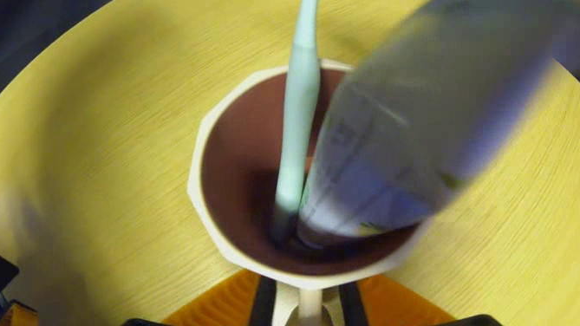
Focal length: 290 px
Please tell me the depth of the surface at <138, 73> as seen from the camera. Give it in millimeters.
It's 262 millimeters away.

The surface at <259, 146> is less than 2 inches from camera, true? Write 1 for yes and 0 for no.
0

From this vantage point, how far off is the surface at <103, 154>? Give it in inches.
Estimated at 9.0 inches.

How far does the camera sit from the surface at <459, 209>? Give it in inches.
Looks like 6.8 inches.

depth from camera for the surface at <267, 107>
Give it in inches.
The surface at <267, 107> sits about 4.0 inches away.

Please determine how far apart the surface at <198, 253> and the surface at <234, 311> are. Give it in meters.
About 0.108 meters.

